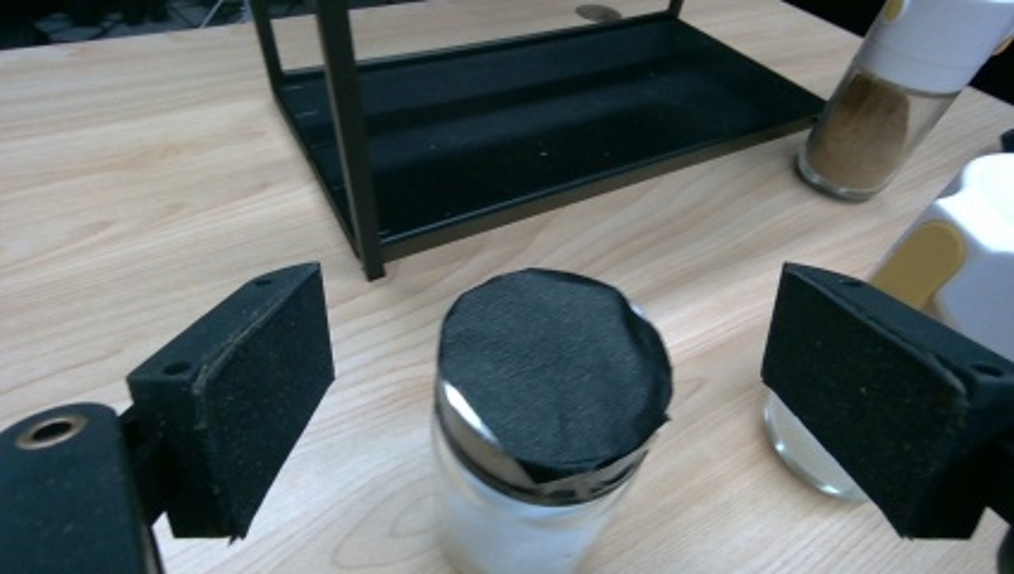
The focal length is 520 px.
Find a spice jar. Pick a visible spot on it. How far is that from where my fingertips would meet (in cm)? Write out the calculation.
Where the fingertips would meet: at (553, 296), depth ≈ 11.2 cm
Spice jar: at (881, 113), depth ≈ 30.5 cm
Ahead = object depth - fingertip depth = 30.5 - 11.2 = 19.3 cm
Right of the fingertips ≈ 21.2 cm
Down from the fingertips ≈ -10.5 cm
Total distance = √(ahead² + right² + down²) = √(19.3² + 21.2² + (-10.5)²) = 30.5 cm
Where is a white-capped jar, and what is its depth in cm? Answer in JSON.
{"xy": [957, 257], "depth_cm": 12.7}
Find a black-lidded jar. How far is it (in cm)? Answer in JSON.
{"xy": [551, 419], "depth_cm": 10.9}
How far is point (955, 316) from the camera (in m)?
0.123
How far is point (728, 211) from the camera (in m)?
0.336
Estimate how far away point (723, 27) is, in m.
0.548
